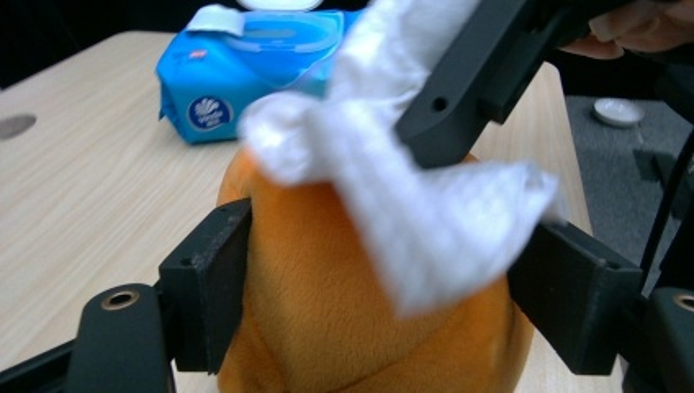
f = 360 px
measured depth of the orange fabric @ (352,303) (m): 0.089
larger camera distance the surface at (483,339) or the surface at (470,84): surface at (483,339)
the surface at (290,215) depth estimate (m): 0.084
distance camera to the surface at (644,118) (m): 1.361
